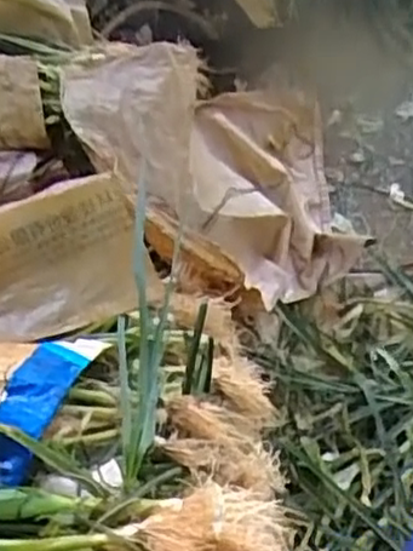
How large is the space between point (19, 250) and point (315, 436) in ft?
1.940

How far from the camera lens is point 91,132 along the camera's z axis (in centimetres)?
118.8

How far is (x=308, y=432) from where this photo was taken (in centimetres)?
132.4

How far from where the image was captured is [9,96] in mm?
1233

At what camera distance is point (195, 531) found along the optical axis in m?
0.689

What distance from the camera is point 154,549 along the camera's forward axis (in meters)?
0.664

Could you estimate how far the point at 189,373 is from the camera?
36.84 inches

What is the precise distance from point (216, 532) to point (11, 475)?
214 mm

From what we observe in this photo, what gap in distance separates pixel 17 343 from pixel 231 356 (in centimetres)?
30.7

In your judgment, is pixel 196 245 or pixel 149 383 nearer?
pixel 149 383

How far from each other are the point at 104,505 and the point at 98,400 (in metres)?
0.186

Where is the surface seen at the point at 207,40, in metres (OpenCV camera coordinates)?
(0.001, -0.468, 1.678)

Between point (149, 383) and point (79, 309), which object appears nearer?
point (149, 383)

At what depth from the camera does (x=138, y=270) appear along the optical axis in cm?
108.1

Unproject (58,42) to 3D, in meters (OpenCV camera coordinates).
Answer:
(-0.252, -0.390, 1.402)

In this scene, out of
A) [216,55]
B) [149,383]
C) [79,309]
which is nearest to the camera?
[149,383]

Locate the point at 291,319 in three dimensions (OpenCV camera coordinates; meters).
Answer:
(0.149, 0.079, 1.411)

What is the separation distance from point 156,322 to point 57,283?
0.147 m

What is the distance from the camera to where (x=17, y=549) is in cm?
66.7

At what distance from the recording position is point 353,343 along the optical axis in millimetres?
1435

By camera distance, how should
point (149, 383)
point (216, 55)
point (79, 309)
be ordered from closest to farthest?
point (149, 383), point (79, 309), point (216, 55)

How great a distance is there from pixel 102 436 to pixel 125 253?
1.007ft
